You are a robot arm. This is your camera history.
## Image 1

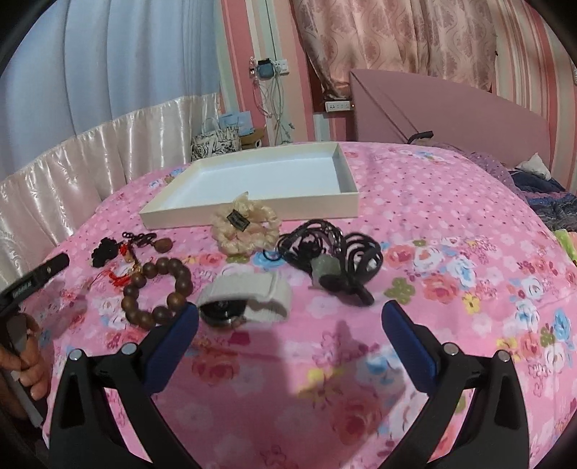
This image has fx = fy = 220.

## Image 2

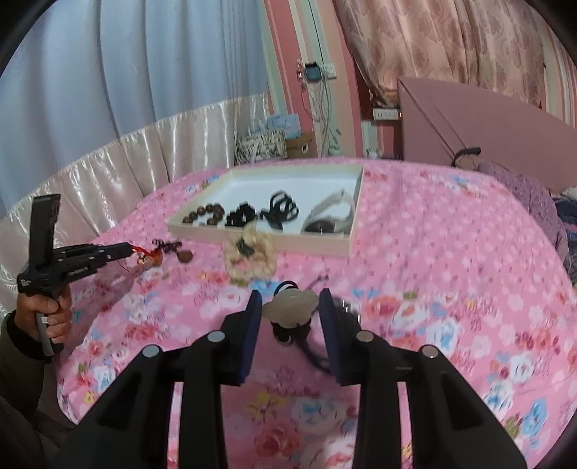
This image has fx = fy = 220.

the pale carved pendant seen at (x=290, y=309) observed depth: 5 inches
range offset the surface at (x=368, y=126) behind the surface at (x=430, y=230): 33 inches
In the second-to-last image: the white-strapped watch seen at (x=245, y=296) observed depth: 6 inches
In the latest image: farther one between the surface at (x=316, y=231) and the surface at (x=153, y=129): the surface at (x=153, y=129)
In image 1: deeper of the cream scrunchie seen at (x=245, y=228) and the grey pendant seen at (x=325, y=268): the cream scrunchie
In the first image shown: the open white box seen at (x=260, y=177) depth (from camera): 16 inches
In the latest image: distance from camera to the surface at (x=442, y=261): 9 inches
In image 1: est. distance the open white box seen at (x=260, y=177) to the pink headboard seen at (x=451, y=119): 51 inches
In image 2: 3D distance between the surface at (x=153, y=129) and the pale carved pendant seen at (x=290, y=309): 29 inches
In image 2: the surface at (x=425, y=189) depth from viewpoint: 13 inches
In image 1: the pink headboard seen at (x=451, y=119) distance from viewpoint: 36 inches
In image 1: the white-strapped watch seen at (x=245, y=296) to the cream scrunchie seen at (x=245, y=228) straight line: 5 inches
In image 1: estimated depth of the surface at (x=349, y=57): 35 inches
